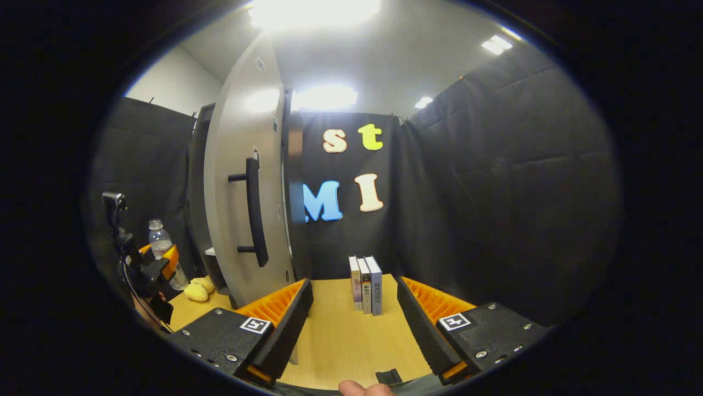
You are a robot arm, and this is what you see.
| the door near (x=241, y=186) depth (from camera) (centimetres) | 20.2 |
| the door near (x=241, y=186) to pixel (x=212, y=201) dist (centimetres) | 7.4 |
| pixel (x=338, y=178) depth value (centimetres) | 116.8 |
| depth of pixel (x=272, y=190) (centimetres) | 37.6 |
